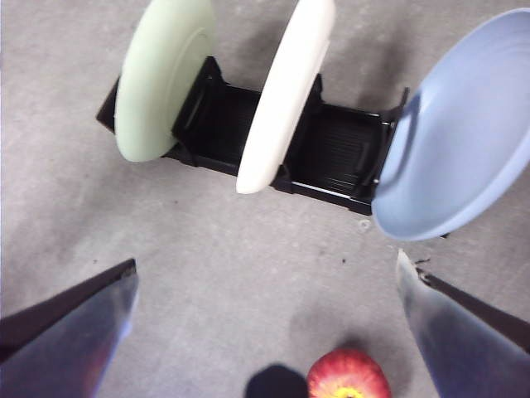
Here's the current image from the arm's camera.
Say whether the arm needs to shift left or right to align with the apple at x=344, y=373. Hmm, right.
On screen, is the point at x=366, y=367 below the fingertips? Yes.
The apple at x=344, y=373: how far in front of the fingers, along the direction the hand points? Estimated 110 mm.
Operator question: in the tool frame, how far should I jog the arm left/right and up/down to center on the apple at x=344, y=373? Move the gripper 58 mm to the right and 164 mm down.
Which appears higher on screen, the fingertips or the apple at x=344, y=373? The fingertips are higher in the picture.
